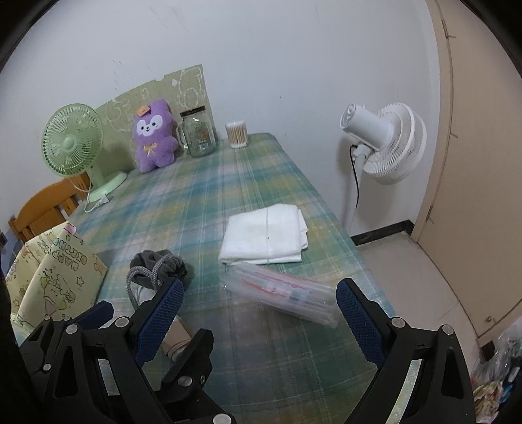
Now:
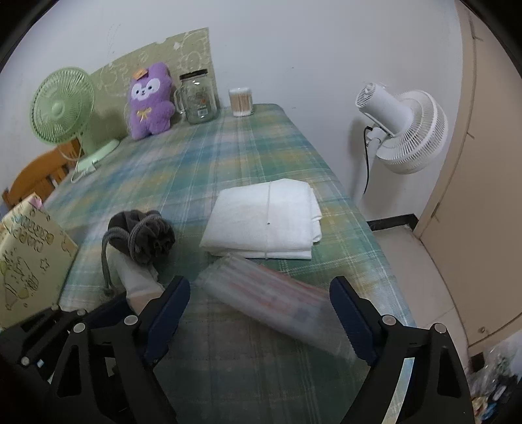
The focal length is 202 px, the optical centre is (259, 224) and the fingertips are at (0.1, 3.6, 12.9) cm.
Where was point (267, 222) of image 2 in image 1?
[267, 237]
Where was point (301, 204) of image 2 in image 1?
[292, 222]
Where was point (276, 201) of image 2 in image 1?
[273, 222]
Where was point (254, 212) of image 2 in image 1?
[257, 230]
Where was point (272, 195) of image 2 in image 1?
[269, 217]
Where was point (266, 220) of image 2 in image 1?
[266, 236]
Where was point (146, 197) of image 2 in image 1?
[165, 225]
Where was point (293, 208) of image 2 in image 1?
[286, 225]
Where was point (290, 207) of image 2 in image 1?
[283, 225]
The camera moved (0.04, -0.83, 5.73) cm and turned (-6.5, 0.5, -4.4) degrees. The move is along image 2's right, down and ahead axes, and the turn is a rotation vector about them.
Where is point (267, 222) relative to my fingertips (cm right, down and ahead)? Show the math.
Same point in image 1: (267, 237)
Lens distortion: small
With the camera's turn undone = (267, 237) rotated by (6.5, -0.5, 4.4) degrees = (265, 215)
Parallax in y = 215 - 222 = -7 px, too small to triangulate
Depth by eye ~ 15.1 cm
Right of the camera = (x - centre x) * depth / focal length = (267 - 259) * 15.1 / 202 = 0.6 cm
Down from the camera = (y - centre y) * depth / focal length = (222 - 224) * 15.1 / 202 = -0.1 cm
From the fingertips = (right, down, depth) - fingertips = (0.6, -0.1, 15.1) - (0.1, 3.6, 12.9) = (0.5, -3.7, 2.2) cm
Between the fingers? no
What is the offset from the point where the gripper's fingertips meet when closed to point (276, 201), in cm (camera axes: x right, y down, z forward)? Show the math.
Same point in image 1: (273, 222)
Lens distortion: small
With the camera's turn undone = (273, 222) rotated by (6.5, -0.5, 4.4) degrees = (272, 200)
Parallax in x = 272 - 276 = -4 px, too small to triangulate
Depth by eye ~ 16.1 cm
Right of the camera = (x - centre x) * depth / focal length = (276 - 259) * 16.1 / 202 = 1.4 cm
Down from the camera = (y - centre y) * depth / focal length = (201 - 224) * 16.1 / 202 = -1.8 cm
From the fingertips = (right, down, depth) - fingertips = (1.4, -1.8, 16.1) - (0.1, 3.6, 12.9) = (1.3, -5.4, 3.2) cm
Between the fingers? no
